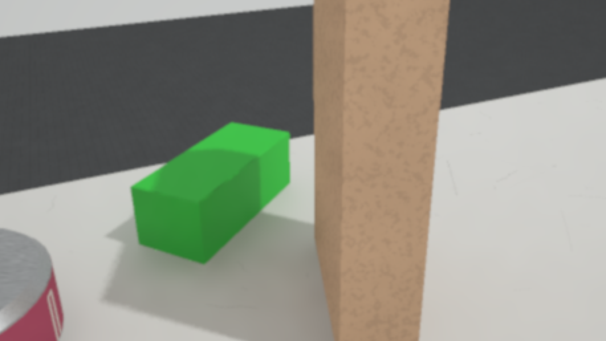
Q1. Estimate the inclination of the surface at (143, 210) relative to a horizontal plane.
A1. Approximately 90 degrees.

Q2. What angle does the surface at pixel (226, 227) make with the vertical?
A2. Approximately 0 degrees.

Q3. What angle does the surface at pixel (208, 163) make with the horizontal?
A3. Approximately 0 degrees.

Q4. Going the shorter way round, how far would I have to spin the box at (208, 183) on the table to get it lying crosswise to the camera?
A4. Approximately 65 degrees.

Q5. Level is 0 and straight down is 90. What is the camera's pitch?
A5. Approximately 26 degrees.

